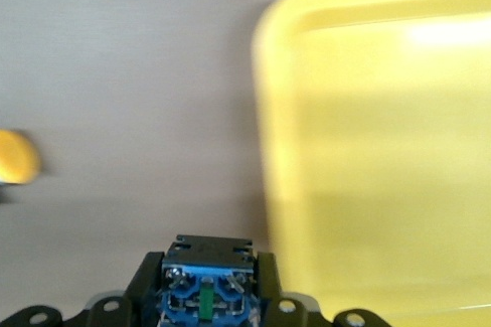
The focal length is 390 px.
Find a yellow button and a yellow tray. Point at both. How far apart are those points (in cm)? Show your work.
Yellow button: at (6, 156), depth ≈ 24.3 cm
Yellow tray: at (406, 87), depth ≈ 26.5 cm
Gap across the image ≈ 26.5 cm
Depth gap = 26.5 - 24.3 = 2.2 cm
Distance = sqrt(gap across the image^2 + depth gap^2) = sqrt(26.5^2 + 2.2^2) = 26.6 cm
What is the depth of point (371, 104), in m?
0.266
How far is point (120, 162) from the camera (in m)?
0.273
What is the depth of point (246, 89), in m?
0.265
